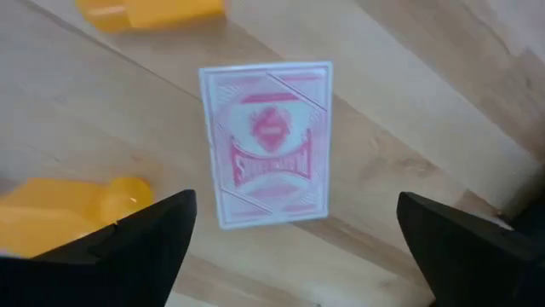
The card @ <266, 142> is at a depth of 5.8 inches.
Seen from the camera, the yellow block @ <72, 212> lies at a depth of 5.4 inches.
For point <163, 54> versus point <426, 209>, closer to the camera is point <426, 209>.
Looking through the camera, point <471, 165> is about 7.6 inches away.
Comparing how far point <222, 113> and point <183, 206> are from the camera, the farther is point <222, 113>.
